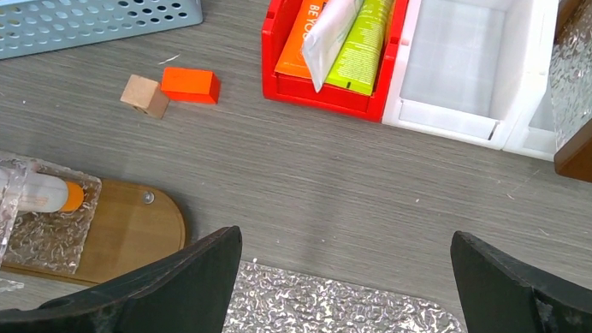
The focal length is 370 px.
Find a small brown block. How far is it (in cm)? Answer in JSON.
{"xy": [143, 96], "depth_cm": 36.5}
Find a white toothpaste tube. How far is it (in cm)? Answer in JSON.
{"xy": [326, 36], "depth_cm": 33.7}
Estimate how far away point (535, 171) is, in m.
0.384
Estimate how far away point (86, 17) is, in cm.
36.1
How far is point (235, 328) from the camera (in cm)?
35.4
